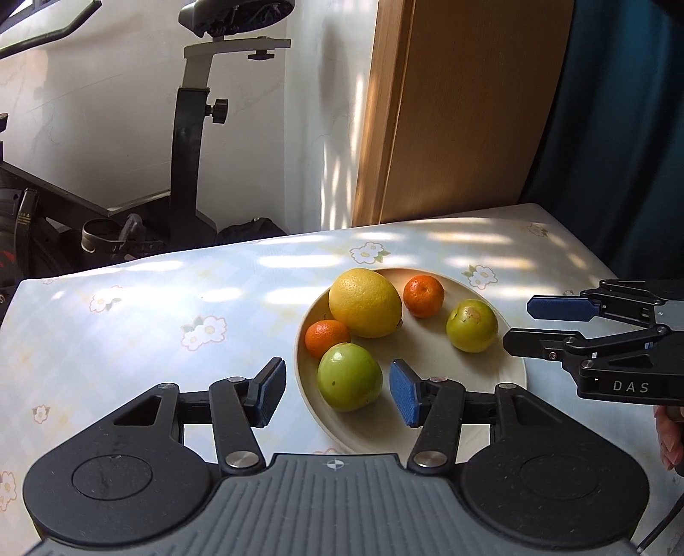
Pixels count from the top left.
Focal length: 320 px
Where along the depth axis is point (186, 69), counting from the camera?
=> 43 cm
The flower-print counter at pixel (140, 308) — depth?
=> 28 cm
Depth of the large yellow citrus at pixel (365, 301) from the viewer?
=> 25 cm
